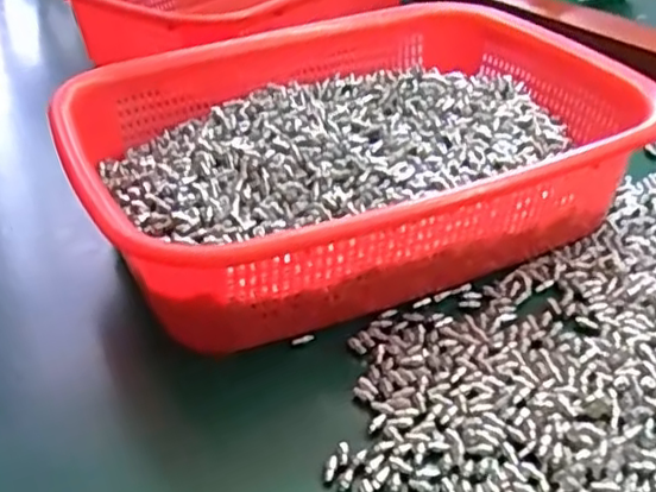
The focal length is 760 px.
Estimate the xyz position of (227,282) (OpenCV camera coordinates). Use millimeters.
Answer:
(-41, 15, 305)

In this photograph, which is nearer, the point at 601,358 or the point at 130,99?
the point at 601,358

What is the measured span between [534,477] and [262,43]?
0.300 metres

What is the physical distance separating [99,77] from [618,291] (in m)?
0.293

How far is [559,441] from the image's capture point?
29.6 centimetres

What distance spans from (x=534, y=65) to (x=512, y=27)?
0.027 metres

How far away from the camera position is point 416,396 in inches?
12.53

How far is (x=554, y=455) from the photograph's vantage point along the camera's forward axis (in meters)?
0.291

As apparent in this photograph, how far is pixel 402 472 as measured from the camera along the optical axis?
11.36 inches

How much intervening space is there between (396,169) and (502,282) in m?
0.078

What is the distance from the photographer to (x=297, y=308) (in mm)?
331

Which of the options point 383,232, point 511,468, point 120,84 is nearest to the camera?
point 511,468

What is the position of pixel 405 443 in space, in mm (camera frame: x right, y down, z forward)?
(30, 77, 298)

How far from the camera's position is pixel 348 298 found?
0.342 m

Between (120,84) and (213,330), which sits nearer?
(213,330)

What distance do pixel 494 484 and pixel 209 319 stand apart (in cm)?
13.1

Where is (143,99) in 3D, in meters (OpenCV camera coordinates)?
(-0.108, -0.085, 0.437)

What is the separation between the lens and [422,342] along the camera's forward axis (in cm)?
34.4

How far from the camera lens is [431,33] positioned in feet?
1.633

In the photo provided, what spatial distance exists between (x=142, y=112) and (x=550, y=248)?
24.1 cm

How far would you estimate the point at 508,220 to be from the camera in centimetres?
35.8

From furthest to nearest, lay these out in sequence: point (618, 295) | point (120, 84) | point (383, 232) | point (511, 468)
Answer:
point (120, 84) > point (618, 295) > point (383, 232) > point (511, 468)

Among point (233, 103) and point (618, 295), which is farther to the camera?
point (233, 103)
